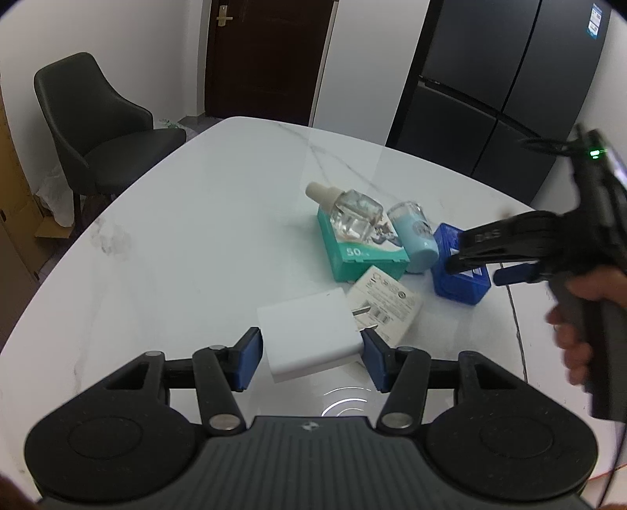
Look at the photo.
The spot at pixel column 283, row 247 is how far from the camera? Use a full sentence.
The spot at pixel column 283, row 247 is at a depth of 29.5 cm.

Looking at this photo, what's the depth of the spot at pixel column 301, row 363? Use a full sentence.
Seen from the camera, the spot at pixel column 301, row 363 lies at a depth of 13.0 cm.

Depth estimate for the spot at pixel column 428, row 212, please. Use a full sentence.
The spot at pixel column 428, row 212 sits 39.4 cm from the camera.

